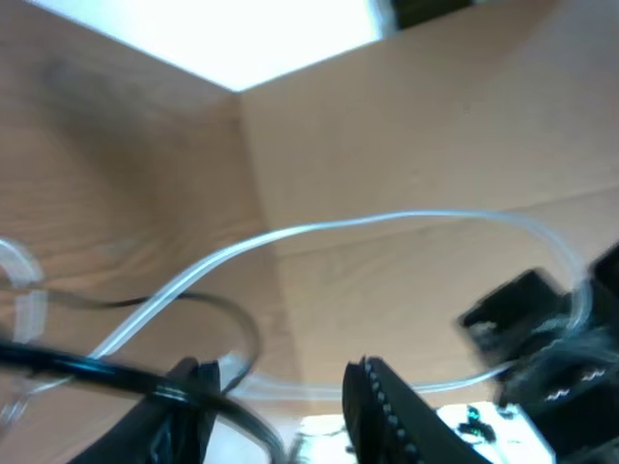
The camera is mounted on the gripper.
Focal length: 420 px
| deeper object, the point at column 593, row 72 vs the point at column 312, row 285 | point at column 312, row 285 |
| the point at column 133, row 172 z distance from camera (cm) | 59.3 |
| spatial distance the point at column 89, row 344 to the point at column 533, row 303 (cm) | 44.7 |
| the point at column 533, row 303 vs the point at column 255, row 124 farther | point at column 255, row 124 |
